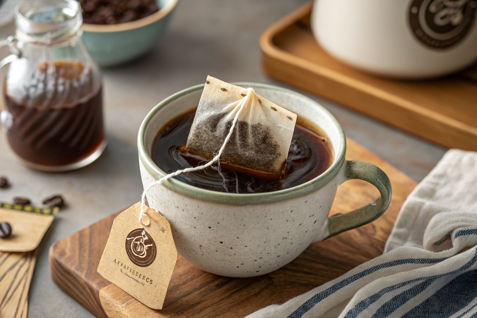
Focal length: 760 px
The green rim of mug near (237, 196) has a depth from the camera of 35.7 centimeters.
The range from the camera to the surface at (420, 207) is 45.9 centimeters.
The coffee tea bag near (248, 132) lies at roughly 38.8 centimeters from the camera.
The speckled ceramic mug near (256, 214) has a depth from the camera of 36.4 centimeters.
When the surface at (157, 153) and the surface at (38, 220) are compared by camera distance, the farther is the surface at (38, 220).
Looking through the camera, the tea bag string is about 37.8 centimeters away.
